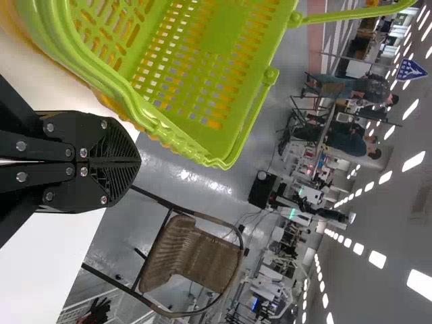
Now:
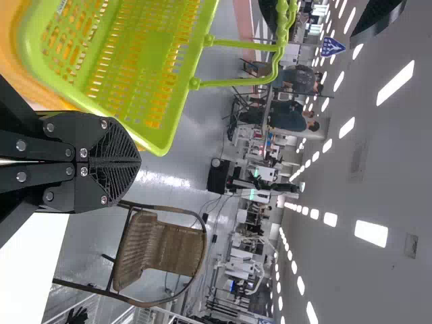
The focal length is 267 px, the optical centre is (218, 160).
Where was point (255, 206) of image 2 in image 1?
[293, 227]
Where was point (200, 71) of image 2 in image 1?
hidden
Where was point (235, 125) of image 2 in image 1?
[288, 140]
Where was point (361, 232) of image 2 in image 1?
[415, 283]
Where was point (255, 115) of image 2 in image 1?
[311, 133]
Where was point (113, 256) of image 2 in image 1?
[145, 253]
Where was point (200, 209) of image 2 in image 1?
[237, 220]
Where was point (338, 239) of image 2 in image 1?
[384, 284]
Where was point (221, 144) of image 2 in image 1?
[270, 157]
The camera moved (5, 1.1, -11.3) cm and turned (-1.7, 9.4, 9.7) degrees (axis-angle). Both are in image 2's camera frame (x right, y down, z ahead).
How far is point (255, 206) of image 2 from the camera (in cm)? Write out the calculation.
Match in image 1: (293, 227)
Lens distortion: small
Without the rotation = (293, 227) rotated by (1.7, -9.4, -9.7) degrees = (256, 207)
Shift in x = 256 - 255 = 1 px, too small to triangulate
Depth ~ 846.1 cm
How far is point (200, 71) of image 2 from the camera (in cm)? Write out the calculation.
Match in image 1: hidden, so can't triangulate
Depth ~ 321.8 cm
